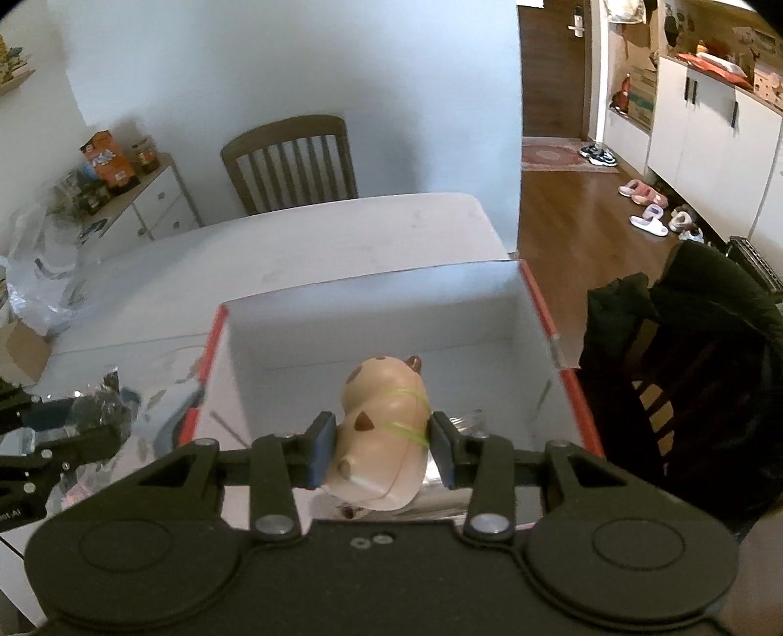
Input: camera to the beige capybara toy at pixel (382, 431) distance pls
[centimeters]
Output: approximately 12.5 cm
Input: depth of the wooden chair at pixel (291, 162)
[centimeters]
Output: approximately 116.2 cm
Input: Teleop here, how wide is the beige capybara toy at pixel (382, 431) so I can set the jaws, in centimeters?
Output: approximately 3.2 cm
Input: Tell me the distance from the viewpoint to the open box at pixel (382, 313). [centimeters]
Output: approximately 33.5 cm
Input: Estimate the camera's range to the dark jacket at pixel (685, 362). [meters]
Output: approximately 0.481 m
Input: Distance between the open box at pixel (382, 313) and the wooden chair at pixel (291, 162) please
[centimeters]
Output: approximately 107.0 cm
